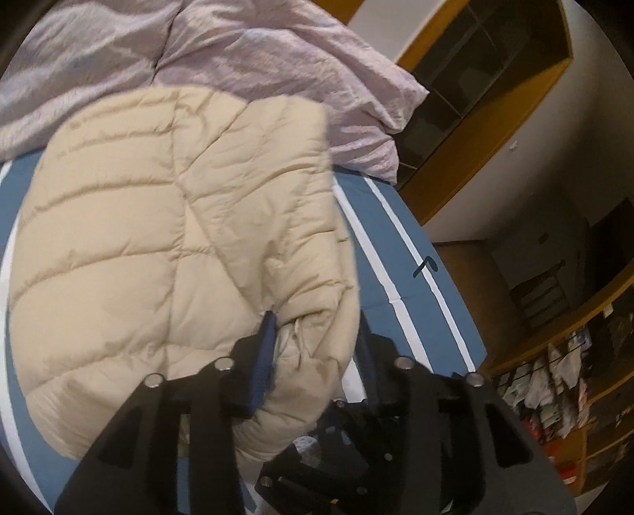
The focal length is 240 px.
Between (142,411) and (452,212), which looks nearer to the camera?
(142,411)

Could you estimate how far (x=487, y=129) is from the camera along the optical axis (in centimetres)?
101.4

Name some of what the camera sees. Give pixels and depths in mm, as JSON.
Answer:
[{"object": "crumpled lilac duvet", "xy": [237, 60], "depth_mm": 266}, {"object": "beige quilted puffer jacket", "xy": [157, 238], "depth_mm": 146}, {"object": "blue bed sheet", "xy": [396, 253], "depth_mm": 423}]

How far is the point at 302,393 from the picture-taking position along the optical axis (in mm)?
85

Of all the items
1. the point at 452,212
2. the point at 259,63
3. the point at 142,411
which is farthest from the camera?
the point at 452,212

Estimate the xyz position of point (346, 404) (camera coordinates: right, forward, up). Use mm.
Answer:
(25, 175, -121)

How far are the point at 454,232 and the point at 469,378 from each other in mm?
2340

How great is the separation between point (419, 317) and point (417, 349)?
5.8 centimetres

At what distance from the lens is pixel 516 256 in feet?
10.088

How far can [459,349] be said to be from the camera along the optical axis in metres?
0.360

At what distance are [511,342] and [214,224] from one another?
3.289 m

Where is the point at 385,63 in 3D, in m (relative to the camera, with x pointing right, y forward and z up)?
(0.154, 0.396, 0.434)

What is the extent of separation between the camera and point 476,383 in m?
0.060

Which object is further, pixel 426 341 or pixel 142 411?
pixel 426 341

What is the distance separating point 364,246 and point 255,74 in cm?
33.2

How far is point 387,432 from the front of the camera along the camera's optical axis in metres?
0.155

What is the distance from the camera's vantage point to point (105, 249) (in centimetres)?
11.9

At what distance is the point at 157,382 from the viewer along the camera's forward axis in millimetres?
63
